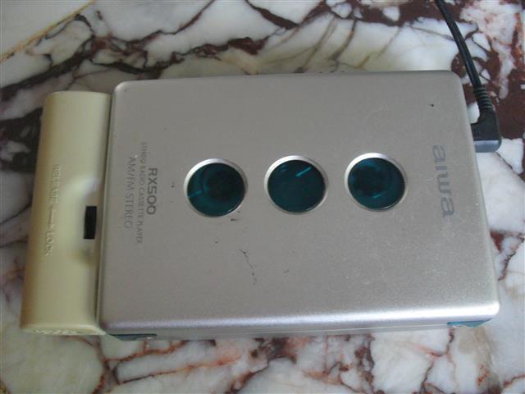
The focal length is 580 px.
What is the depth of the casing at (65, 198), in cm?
18.2
